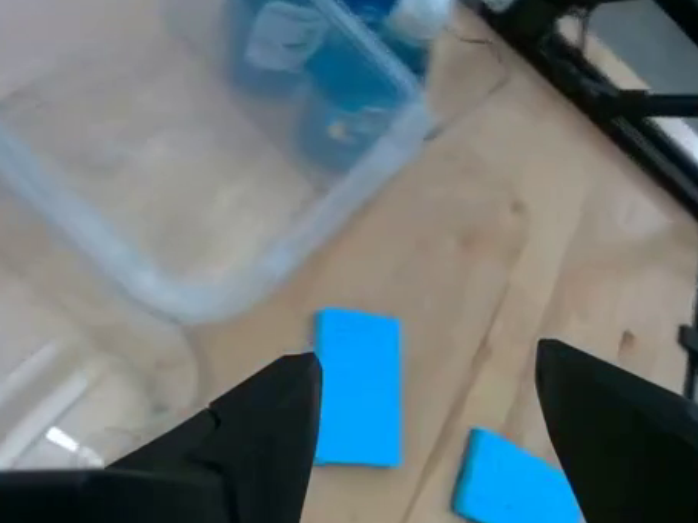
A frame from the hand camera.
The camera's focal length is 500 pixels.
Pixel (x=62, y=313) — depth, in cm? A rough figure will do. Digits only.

30

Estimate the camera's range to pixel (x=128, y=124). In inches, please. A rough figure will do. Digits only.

14

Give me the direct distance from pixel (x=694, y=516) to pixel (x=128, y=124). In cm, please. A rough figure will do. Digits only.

39

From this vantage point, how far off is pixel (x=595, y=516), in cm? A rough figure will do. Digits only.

8

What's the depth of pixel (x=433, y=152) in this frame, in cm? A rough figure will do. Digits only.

48

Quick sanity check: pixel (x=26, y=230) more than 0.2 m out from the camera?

Yes

